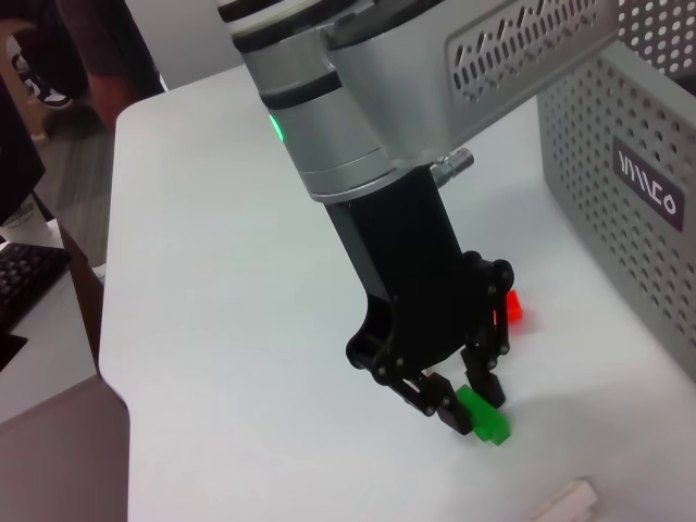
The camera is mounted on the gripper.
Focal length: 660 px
1. Given 0.092 m, is the point at (320, 175) nearer the camera than that?
no
2. Report the depth value at the point at (335, 213).
0.244 m
3. Range to the point at (442, 394)?
0.314 m
4. Could you estimate how far the point at (363, 116) is from the camera?
0.207 m
5. Can you estimate how far the point at (320, 175) is from the point at (442, 394)?
0.139 m
6. From the camera, how far is the point at (395, 64)?
0.186 m
